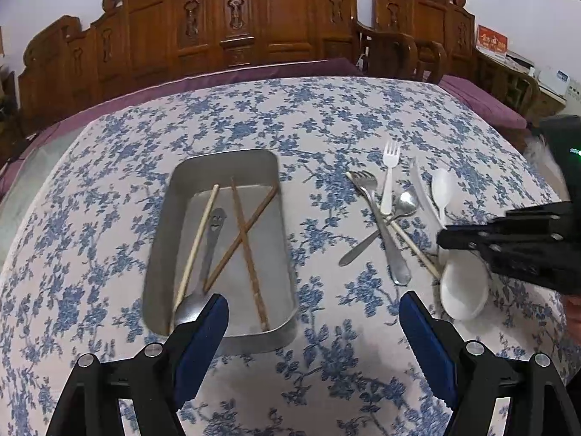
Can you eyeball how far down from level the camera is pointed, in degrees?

48 degrees

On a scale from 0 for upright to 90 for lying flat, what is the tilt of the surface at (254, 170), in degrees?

3 degrees

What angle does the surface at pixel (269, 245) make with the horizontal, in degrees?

1 degree

